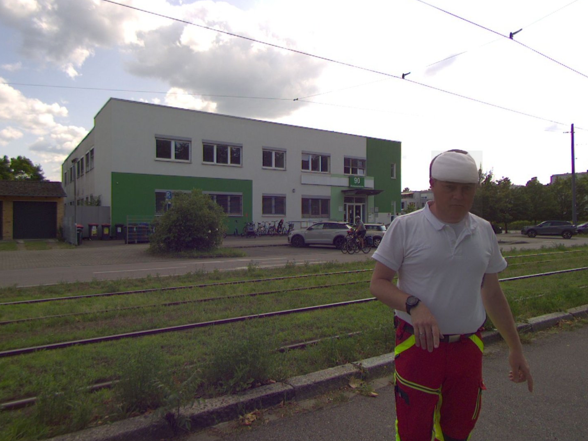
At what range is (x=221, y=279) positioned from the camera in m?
8.95

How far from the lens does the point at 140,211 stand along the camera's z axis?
27.6 m

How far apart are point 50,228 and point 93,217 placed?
2617 mm

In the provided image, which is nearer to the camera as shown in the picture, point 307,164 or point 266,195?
point 266,195

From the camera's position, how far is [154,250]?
18.4m

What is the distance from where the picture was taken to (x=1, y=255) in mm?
15807

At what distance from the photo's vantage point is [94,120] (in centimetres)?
3017

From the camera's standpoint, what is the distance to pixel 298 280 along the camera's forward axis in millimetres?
9107

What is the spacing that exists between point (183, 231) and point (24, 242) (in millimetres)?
9814

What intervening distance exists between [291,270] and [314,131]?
27.8 m

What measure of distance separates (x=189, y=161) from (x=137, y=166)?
12.9 ft

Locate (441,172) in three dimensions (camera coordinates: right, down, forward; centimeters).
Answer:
(53, -17, 151)

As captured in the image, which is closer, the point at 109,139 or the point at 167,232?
the point at 167,232

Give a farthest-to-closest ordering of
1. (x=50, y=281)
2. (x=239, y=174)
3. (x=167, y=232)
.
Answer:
(x=239, y=174), (x=167, y=232), (x=50, y=281)

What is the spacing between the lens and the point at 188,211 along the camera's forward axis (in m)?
18.2

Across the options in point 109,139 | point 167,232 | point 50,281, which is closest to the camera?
point 50,281

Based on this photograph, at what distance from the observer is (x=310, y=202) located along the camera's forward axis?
41.8 meters

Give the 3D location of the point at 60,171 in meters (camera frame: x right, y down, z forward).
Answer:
(-30.27, -6.11, 50.35)

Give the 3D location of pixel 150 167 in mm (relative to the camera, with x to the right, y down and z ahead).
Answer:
(-10161, -3622, 27950)

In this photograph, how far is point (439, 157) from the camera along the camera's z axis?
167 centimetres

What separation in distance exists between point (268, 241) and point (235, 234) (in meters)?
5.24

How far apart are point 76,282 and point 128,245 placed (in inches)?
493

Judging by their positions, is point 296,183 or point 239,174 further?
point 296,183
